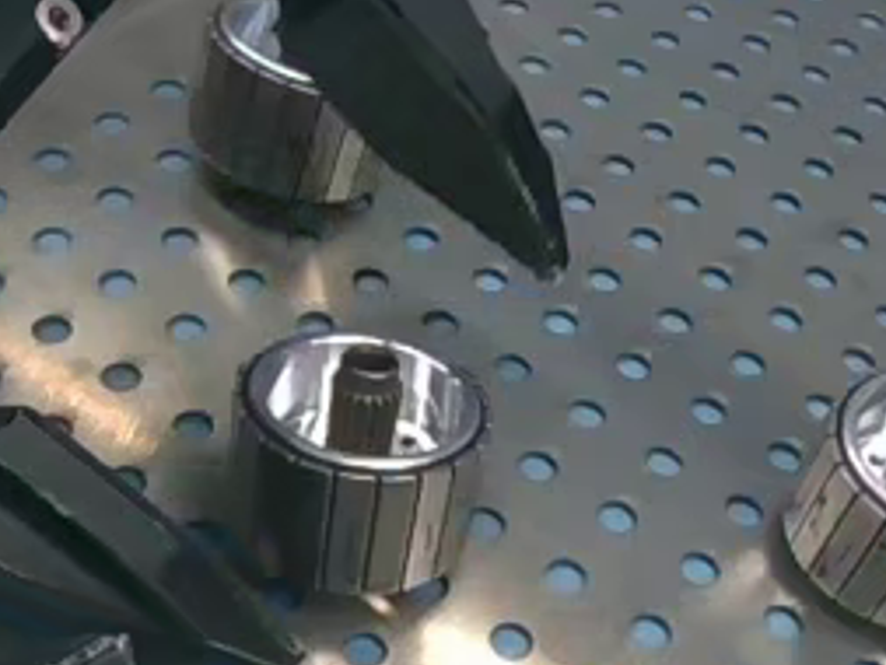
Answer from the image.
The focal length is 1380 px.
(1) Tell me the distance from the viewpoint to the metal roller at (358, 432). Measure in millimeters. Number only.
Solution: 193
(2) 55 millimeters: is the metal roller at (358, 432) wider than that? (Y/N)
Solution: N.
